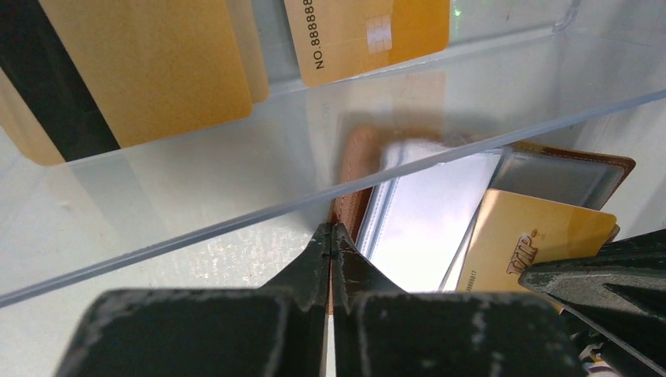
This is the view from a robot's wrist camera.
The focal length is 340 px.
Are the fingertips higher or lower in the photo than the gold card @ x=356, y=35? Lower
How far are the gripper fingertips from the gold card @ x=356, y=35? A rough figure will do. Approx. 8 cm
